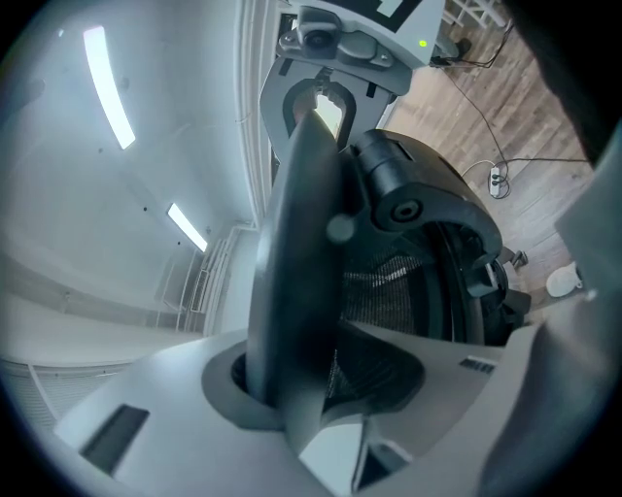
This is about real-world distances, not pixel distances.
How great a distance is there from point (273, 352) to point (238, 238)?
14.990 feet

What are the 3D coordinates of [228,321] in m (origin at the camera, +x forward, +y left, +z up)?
(3.146, 2.048, -1.828)

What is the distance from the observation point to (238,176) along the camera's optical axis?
2767mm

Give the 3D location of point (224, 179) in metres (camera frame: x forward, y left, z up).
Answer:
(2.788, 1.902, 1.534)

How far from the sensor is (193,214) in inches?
104.64

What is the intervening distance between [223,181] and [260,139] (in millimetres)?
1271

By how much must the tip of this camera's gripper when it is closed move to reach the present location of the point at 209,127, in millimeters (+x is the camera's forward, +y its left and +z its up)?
(1679, 1763, 2143)

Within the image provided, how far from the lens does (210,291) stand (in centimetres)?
290.5

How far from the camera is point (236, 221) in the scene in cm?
399.8

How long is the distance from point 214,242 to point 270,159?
2.54 m

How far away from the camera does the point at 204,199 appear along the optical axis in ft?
9.62

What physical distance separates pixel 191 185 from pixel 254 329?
144.02 inches

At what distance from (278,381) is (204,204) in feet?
13.20

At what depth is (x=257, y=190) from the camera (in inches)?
118.18

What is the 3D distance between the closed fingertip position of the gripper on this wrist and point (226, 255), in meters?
4.06

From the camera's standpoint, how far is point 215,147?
2.13 metres

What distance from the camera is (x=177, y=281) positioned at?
241.5 centimetres

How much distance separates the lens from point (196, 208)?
272.9 cm

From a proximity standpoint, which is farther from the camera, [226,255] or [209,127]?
[226,255]

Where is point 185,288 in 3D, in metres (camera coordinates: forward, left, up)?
(2.285, 2.453, -0.787)

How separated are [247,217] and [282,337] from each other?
432.3cm
